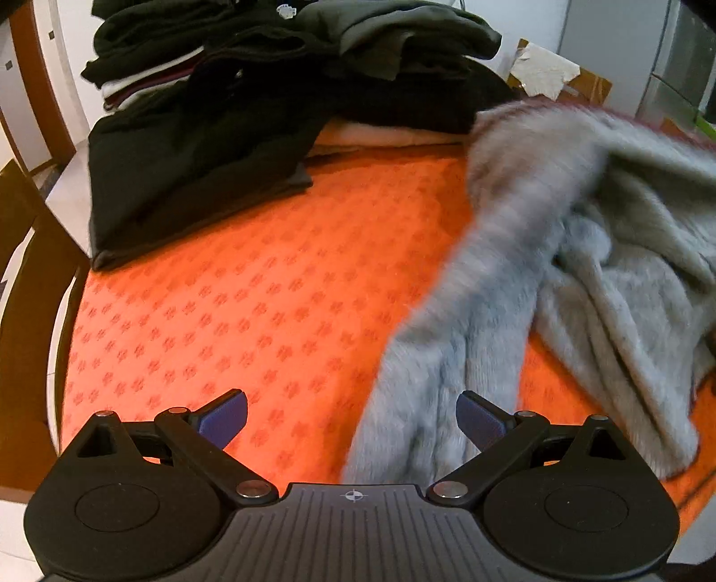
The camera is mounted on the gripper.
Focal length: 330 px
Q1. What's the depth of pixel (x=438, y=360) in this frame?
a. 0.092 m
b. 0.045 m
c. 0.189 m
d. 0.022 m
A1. c.

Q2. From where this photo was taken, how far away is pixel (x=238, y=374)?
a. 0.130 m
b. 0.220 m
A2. b.

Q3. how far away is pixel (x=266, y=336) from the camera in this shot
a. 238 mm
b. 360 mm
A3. a.

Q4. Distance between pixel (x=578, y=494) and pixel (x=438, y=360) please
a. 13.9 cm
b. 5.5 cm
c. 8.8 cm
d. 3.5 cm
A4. a.

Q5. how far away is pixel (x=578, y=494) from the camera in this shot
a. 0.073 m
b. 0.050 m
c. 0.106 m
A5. b.

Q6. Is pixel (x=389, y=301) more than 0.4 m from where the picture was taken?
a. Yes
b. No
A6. b.

